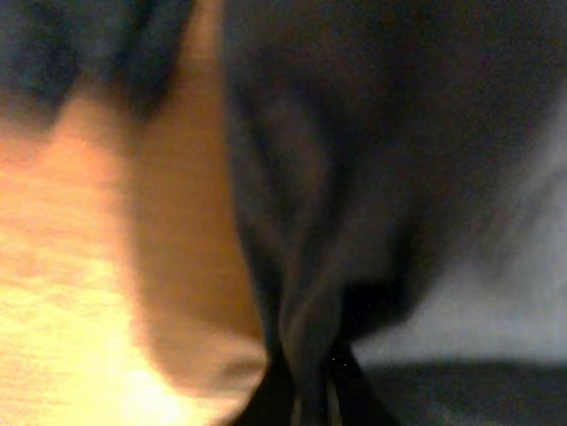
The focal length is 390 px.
range the point at (532, 333) to the point at (502, 372) (centimeters): 1.3
camera range to the point at (23, 230) (centimeters): 9.2
the point at (532, 333) depth (from camera) (centimeters): 9.3
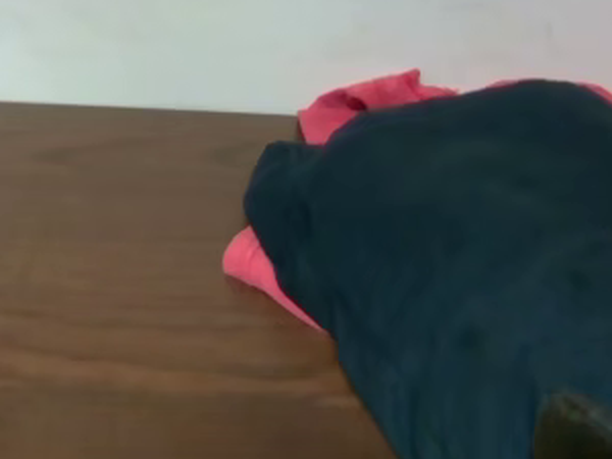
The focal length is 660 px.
range the point at (280, 129) to the point at (317, 419) (centimeters): 32.6
camera range to the point at (96, 341) (centimeters): 33.9
the point at (280, 129) depth (from camera) (centimeters): 59.1
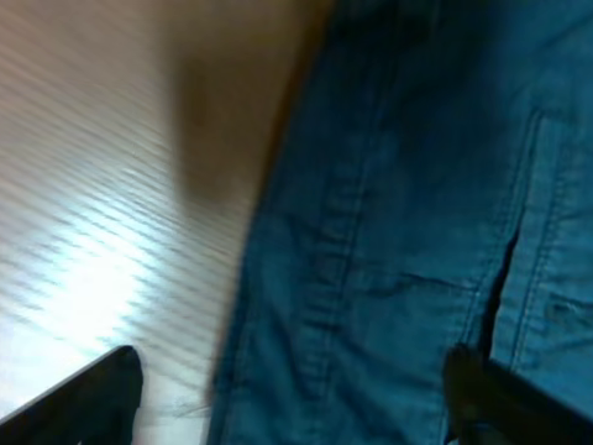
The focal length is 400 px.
range the point at (234, 425) to the point at (231, 343) (centimeters): 4.8
camera range to the point at (529, 359) (centimeters): 22.2
the point at (234, 425) depth (from camera) (centimeters): 20.3
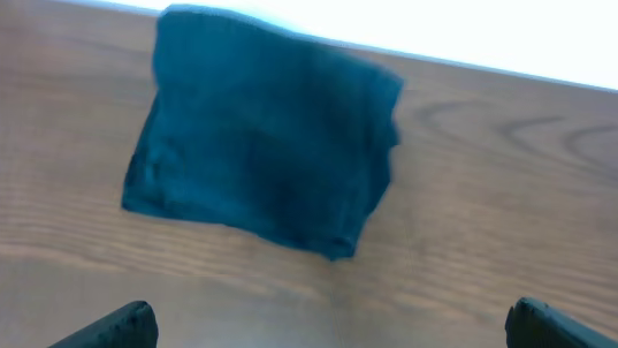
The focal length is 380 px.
range the point at (544, 264) to the point at (28, 73) (centimeters): 68.1
camera range to the point at (346, 248) (centimeters): 39.7
the point at (54, 67) depth (from camera) (centimeters): 50.3
